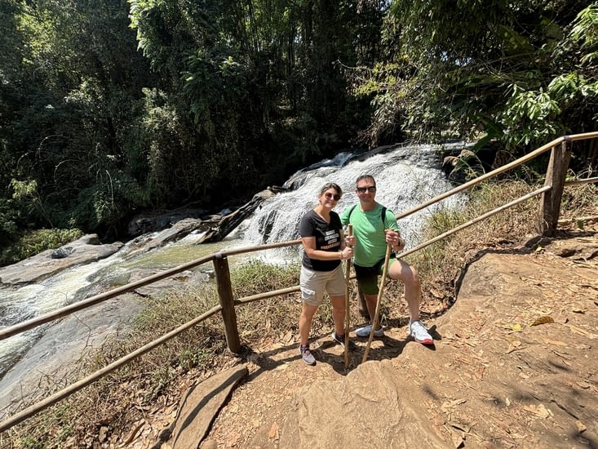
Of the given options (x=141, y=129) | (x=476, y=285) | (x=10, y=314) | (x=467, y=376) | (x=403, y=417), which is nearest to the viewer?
(x=403, y=417)

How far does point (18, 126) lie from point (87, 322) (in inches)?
544

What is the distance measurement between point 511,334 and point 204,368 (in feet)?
9.29

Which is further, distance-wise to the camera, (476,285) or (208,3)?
(208,3)

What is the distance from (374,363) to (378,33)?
17132mm

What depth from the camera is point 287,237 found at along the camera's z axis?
25.6 feet

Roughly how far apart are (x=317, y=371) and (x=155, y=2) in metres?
14.6

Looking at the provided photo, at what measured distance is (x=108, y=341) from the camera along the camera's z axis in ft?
11.4

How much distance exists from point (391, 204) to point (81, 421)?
6.81 metres

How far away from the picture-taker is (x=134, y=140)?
43.8 feet

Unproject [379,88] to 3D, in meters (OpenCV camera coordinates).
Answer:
(2.12, -3.57, 7.62)

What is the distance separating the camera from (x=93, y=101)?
46.4 ft

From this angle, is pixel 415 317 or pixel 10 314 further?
pixel 10 314

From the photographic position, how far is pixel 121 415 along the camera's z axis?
252 centimetres

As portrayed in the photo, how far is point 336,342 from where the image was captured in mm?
3027

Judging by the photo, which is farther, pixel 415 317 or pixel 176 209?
pixel 176 209

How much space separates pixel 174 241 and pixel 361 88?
7435 mm

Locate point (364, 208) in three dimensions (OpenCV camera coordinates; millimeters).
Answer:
(597, -145, 2652)

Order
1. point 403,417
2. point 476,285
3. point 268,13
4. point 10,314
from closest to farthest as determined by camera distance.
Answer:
point 403,417
point 476,285
point 10,314
point 268,13

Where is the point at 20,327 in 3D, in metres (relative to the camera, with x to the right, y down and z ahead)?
(-1.71, 0.64, 1.79)

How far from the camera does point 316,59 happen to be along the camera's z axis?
47.9 ft

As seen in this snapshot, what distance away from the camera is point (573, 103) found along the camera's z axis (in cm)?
469

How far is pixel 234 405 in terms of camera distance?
2.44 meters
